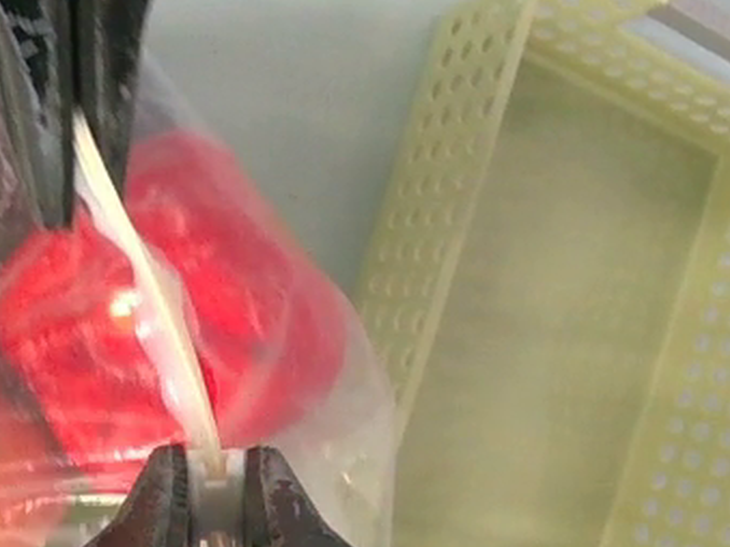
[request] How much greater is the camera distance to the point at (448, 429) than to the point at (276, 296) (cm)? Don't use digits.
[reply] twenty-seven centimetres
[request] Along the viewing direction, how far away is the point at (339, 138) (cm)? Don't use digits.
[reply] forty-three centimetres
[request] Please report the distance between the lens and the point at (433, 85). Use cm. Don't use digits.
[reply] forty-three centimetres
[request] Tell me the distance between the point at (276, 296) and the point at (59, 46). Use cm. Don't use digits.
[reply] seven centimetres
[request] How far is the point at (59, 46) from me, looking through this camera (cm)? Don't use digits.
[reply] twelve centimetres
